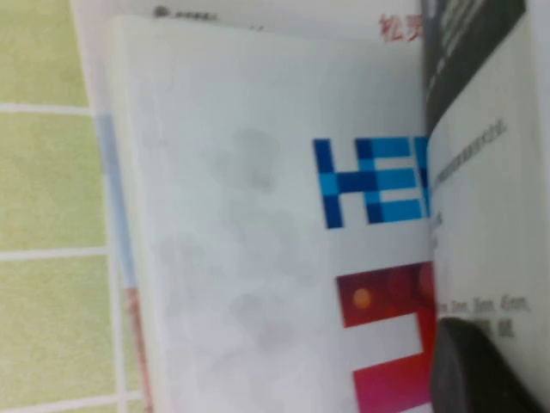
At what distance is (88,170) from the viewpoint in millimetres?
180

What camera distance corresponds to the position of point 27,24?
18.1 centimetres

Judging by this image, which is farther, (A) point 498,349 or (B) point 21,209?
(B) point 21,209

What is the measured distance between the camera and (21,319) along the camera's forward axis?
16.7 centimetres

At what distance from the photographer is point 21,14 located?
18.1cm

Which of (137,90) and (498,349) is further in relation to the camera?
(137,90)

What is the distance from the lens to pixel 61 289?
17.2cm

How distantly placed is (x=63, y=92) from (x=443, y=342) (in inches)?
5.78

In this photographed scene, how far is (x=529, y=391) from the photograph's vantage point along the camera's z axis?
84 millimetres

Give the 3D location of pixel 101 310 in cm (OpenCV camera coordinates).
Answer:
(-5.6, 3.3, 17.6)

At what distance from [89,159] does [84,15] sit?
5.2cm

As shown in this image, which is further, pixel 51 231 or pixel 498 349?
pixel 51 231

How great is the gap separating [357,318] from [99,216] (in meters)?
0.096

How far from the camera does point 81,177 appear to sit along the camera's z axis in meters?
0.179

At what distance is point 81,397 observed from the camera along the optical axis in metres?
0.170

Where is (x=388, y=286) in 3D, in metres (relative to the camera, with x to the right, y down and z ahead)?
(0.043, 0.027, 0.187)

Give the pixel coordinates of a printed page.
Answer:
(489, 214)
